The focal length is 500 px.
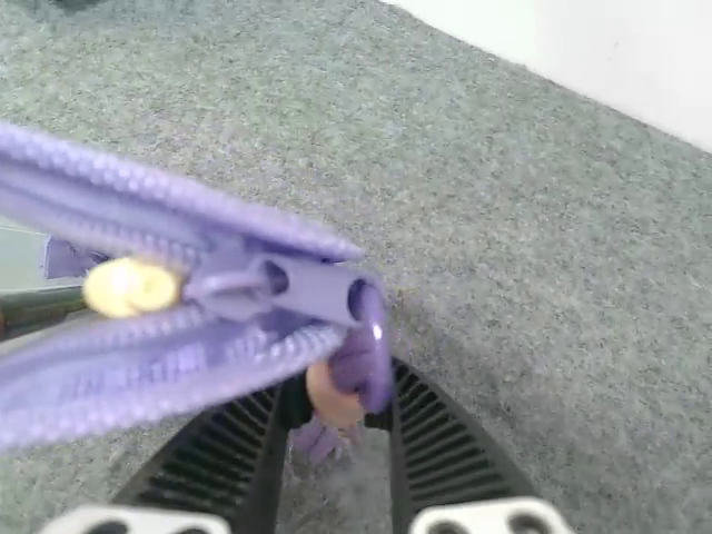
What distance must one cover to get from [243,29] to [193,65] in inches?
2.01

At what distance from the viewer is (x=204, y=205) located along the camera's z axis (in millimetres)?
70

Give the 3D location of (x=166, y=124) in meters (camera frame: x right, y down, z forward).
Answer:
(-0.127, -0.091, 0.320)

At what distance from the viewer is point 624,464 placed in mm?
227

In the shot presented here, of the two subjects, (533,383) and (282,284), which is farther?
(533,383)

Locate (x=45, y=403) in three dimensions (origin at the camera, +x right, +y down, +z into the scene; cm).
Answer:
(-4.0, 1.7, 6.3)

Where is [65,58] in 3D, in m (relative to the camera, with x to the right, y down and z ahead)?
(-0.209, -0.145, 0.346)

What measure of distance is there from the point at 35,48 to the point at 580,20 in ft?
1.22

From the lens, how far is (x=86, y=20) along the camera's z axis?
36.9 cm

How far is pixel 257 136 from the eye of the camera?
12.48 inches

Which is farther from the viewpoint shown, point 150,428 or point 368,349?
point 150,428

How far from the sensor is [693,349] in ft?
0.85

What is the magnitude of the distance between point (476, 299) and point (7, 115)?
312 mm

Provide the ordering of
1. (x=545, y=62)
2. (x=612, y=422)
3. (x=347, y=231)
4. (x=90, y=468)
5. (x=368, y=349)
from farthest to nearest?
(x=545, y=62) > (x=347, y=231) > (x=612, y=422) > (x=90, y=468) > (x=368, y=349)

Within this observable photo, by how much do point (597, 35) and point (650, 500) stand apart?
0.898ft

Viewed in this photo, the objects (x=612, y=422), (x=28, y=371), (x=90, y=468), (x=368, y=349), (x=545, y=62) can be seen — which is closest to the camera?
(x=28, y=371)

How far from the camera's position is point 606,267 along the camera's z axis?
281mm

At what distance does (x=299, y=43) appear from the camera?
36.6 centimetres

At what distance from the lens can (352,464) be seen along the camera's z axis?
220 mm

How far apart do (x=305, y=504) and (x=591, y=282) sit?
7.33 inches

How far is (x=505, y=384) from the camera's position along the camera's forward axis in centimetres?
24.3

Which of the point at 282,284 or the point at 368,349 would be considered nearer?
the point at 282,284

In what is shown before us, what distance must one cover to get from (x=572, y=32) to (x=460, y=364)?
0.24 m
